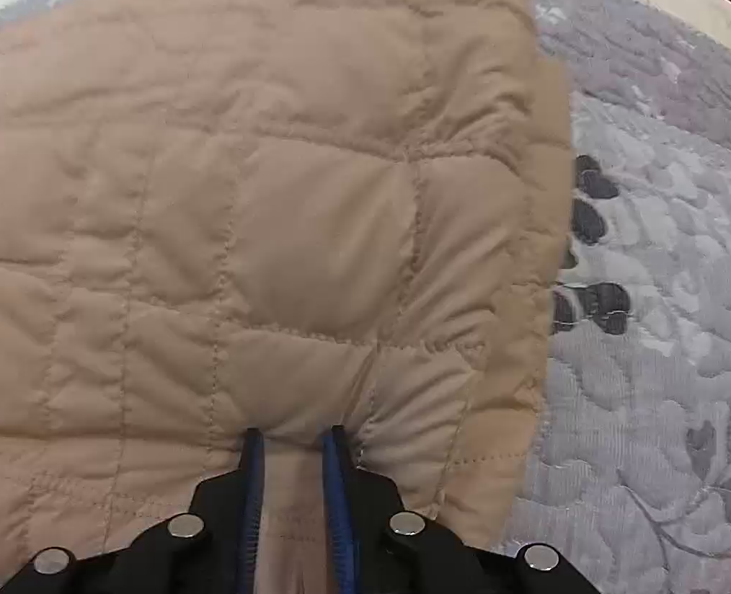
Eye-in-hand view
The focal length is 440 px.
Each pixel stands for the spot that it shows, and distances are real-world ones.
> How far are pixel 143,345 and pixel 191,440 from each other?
30 mm
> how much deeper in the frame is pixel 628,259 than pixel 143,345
53 mm
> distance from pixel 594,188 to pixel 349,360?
140 mm
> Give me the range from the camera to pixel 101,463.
107 mm
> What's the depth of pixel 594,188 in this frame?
175 mm
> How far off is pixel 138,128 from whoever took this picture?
126 mm
